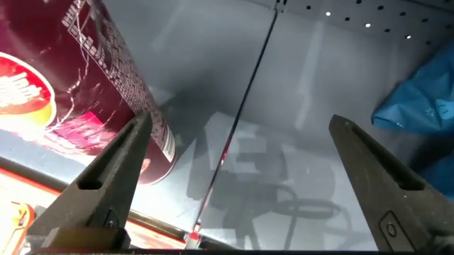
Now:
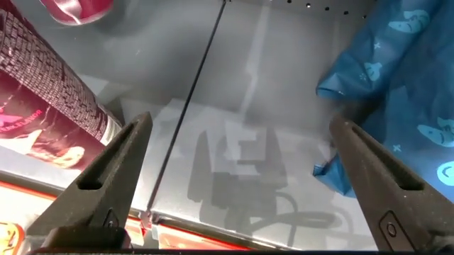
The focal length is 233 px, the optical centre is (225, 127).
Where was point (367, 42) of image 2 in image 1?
[442, 78]
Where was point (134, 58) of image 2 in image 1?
[185, 65]
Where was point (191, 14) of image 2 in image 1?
[244, 23]
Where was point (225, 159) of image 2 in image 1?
[274, 180]
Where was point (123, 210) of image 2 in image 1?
on the gripper
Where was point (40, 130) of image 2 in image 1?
hidden
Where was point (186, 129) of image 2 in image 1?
[235, 145]
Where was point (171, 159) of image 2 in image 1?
[220, 174]
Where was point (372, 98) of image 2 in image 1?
[439, 136]
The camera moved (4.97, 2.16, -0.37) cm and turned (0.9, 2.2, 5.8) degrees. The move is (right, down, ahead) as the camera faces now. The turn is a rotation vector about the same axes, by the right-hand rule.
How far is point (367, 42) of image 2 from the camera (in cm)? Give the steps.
In image 1: (442, 78)
Lens distortion: small
Corrected for the turn = (442, 78) rotated by (-0.9, -2.2, -5.8) degrees = (420, 63)
Disparity in x = 420 - 367 = 53 px
Pixels from centre = 420 - 225 = 195 px
Depth = (focal length × move right - pixels from centre × move ahead) / disparity = (233 × 4.97 - 195 × (-0.37)) / 53 = (1158.01 - (-72.15)) / 53 = 1230.16 / 53 = 23.2 cm
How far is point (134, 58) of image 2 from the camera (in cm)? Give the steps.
In image 1: (185, 65)
Lens distortion: small
Corrected for the turn = (185, 65) rotated by (-0.9, -2.2, -5.8) degrees = (170, 73)
Disparity in x = 170 - 134 = 36 px
Pixels from centre = 170 - 225 = -55 px
Depth = (focal length × move right - pixels from centre × move ahead) / disparity = (233 × 4.97 - (-55) × (-0.37)) / 36 = (1158.01 - 20.35) / 36 = 1137.66 / 36 = 31.6 cm
